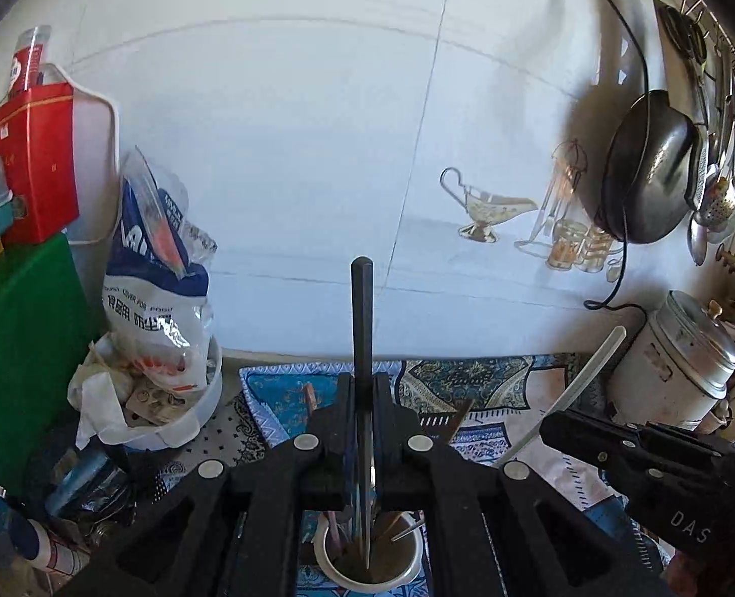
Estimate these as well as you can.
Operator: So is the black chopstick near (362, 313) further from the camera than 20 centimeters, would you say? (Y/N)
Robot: N
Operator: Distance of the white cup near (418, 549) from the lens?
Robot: 19.6 centimeters
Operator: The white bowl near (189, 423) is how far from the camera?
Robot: 25.4 centimeters
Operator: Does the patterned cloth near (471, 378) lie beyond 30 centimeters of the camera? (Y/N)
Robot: Y
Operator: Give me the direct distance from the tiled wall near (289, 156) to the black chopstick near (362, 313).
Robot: 23.9 centimeters
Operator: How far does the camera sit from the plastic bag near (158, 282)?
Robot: 21.9 centimeters
